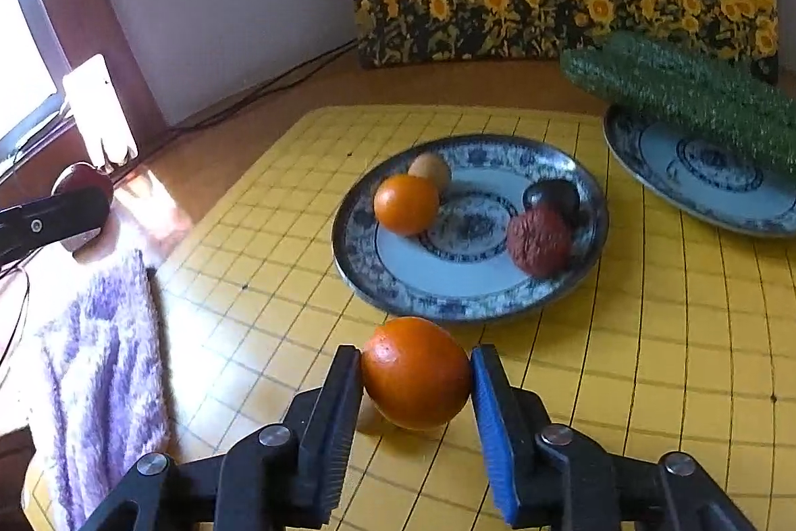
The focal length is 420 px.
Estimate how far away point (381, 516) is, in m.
0.133
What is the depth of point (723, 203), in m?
0.199
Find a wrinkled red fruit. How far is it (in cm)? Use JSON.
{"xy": [539, 239], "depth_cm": 17.5}
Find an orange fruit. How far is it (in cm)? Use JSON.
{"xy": [416, 373], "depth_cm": 10.6}
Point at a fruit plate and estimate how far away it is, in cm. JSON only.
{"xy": [457, 273], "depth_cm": 20.4}
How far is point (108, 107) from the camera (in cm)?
40.4
